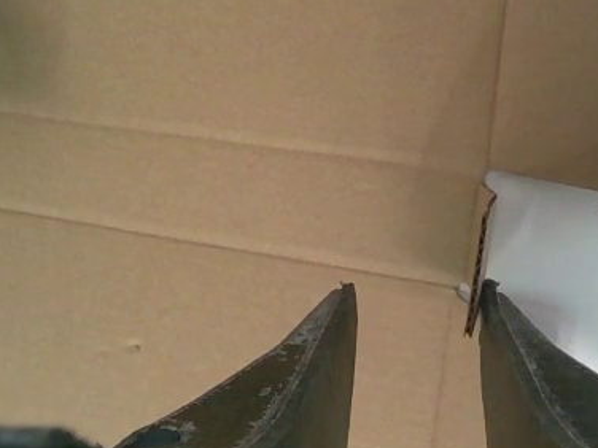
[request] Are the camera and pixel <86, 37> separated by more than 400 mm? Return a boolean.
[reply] false
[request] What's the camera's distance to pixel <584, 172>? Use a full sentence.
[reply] Pixel <584, 172> appears at a camera distance of 142 mm.
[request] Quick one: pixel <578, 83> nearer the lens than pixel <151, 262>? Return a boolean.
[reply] true
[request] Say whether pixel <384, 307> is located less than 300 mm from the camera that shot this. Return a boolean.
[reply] true
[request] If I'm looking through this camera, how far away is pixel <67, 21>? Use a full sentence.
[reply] Measured from the camera, pixel <67, 21> is 186 mm away.
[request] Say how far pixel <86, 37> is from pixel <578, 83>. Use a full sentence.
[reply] distance from pixel <86, 37> to pixel <578, 83> is roughly 121 mm
